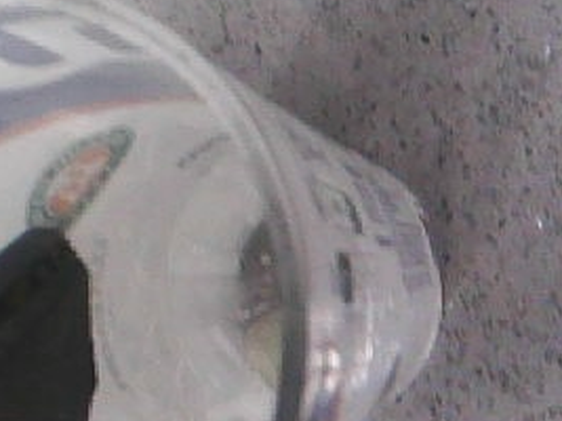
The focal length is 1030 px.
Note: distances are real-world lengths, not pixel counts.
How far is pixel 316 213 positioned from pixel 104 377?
0.095m

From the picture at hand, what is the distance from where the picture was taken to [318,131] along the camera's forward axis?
0.322m

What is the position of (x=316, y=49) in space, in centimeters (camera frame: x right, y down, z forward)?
(1.1, -5.1, 32.3)

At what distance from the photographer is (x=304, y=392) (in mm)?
119

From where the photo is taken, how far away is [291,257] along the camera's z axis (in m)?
0.121

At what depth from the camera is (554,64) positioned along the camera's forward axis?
0.303 meters

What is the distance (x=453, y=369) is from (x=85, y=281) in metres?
0.210

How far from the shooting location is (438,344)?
1.016 ft

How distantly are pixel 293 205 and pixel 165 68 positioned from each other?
6.8 centimetres

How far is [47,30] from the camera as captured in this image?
149 mm

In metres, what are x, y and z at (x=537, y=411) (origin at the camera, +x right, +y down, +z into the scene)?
(0.073, 0.056, 0.302)

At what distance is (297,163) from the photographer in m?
0.138

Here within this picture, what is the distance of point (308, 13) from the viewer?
324mm

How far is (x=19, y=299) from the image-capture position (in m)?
0.101

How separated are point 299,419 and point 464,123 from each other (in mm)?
204

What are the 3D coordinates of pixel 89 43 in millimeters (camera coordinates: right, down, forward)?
(-29, -25, 157)
